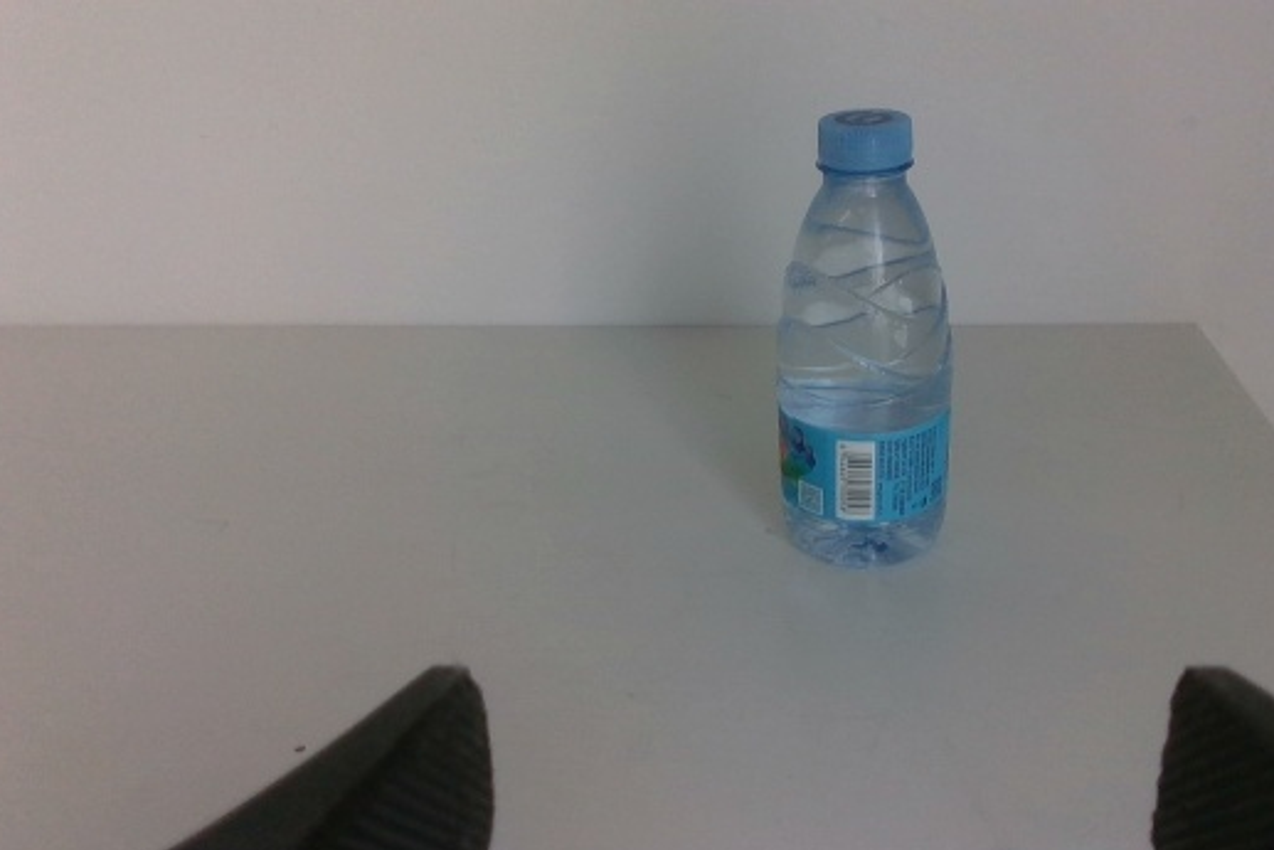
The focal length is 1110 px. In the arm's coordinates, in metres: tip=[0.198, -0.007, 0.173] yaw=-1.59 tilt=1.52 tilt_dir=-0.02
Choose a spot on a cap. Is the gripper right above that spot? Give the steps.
Cap: pixel (866, 136)
Going straight down, the gripper lands: below the image
Gap right in the image ~ 0.025 m
Gap up in the image ~ 0.262 m
Image right, in the arm's axes = (cos(yaw), sin(yaw)) = (cos(-1.59), sin(-1.59)) = (-0.019, -1.000)
Image up, in the arm's axes = (-sin(yaw), cos(yaw)) = (1.000, -0.019)
Move = gap right * image right + gap up * image up = 0.025 * (-0.019, -1.000) + 0.262 * (1.000, -0.019) = (0.262, -0.030) m
Goal = tip + move = (0.198, -0.007) + (0.262, -0.030) = (0.460, -0.037) m
Distance to move = sqrt(0.262**2 + (-0.030)**2) = 0.264 m
Lined up (within 0.02 m)? 0.264 >= 0.02, so no
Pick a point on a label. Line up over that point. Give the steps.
Label: pixel (863, 461)
Going straight down, the gripper lands: below the image
Gap right in the image ~ 0.022 m
Gap up in the image ~ 0.254 m
Image right, in the arm's axes = (cos(yaw), sin(yaw)) = (cos(-1.59), sin(-1.59)) = (-0.019, -1.000)
Image up, in the arm's axes = (-sin(yaw), cos(yaw)) = (1.000, -0.019)
Move = gap right * image right + gap up * image up = 0.022 * (-0.019, -1.000) + 0.254 * (1.000, -0.019) = (0.254, -0.027) m
Goal = tip + move = (0.198, -0.007) + (0.254, -0.027) = (0.452, -0.034) m
Distance to move = sqrt(0.254**2 + (-0.027)**2) = 0.255 m
Already lined up (within 0.02 m)? 0.255 >= 0.02, so no
